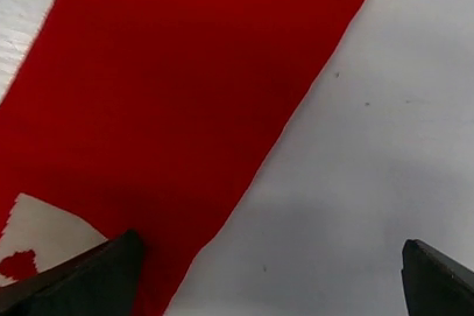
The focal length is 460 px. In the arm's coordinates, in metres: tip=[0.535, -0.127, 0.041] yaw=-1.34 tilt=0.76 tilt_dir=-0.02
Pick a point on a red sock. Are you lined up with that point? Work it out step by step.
Red sock: at (195, 23)
Where the gripper would land if lowered vertically: (258, 230)
Error right in the picture ≈ -0.024 m
Error up in the picture ≈ 0.070 m
Picture right, in the arm's axes = (cos(yaw), sin(yaw)) = (cos(-1.34), sin(-1.34)) = (0.229, -0.973)
Picture up, in the arm's axes = (-sin(yaw), cos(yaw)) = (0.973, 0.229)
Move = error right × picture right + error up × picture up = -0.024 × (0.229, -0.973) + 0.070 × (0.973, 0.229) = (0.063, 0.039) m
New position = tip + move = (0.535, -0.127) + (0.063, 0.039) = (0.598, -0.088) m
Distance to move = √(0.063² + 0.039²) = 0.074 m
Lined up (within 0.02 m)? 0.074 ≥ 0.02, so no
